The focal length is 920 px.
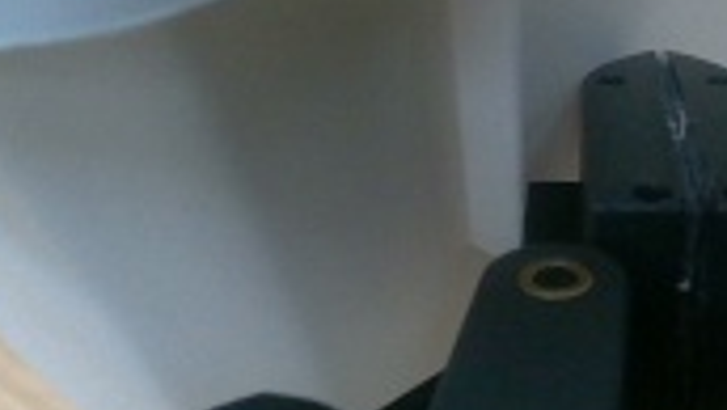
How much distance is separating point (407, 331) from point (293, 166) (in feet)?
0.100

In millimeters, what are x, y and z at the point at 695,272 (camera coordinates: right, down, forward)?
(28, 6, 76)

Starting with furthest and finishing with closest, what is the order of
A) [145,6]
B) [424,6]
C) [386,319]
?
[386,319] → [424,6] → [145,6]

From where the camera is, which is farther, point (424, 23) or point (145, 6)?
point (424, 23)

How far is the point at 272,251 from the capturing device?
8.5 centimetres

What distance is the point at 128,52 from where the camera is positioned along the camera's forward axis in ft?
0.217

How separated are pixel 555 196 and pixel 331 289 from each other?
24 millimetres

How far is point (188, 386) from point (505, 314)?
0.040m

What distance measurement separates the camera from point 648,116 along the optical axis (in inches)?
3.54

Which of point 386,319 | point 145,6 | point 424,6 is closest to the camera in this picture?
point 145,6

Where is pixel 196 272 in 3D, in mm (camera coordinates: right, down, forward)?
(-14, 6, 85)

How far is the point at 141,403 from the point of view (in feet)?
0.347

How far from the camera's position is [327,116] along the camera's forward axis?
0.078 meters

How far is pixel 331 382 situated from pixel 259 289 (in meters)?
0.018

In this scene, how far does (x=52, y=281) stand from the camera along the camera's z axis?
0.290ft

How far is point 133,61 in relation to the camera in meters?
0.067

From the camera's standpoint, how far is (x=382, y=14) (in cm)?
7.5

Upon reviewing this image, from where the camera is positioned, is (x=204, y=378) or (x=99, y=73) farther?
(x=204, y=378)

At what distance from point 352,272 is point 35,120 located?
1.30 inches

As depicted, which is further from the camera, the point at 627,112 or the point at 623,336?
the point at 627,112

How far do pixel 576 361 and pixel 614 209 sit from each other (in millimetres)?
18

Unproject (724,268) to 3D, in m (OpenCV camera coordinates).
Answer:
(0.031, 0.006, 0.075)

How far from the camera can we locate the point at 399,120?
8.3 centimetres
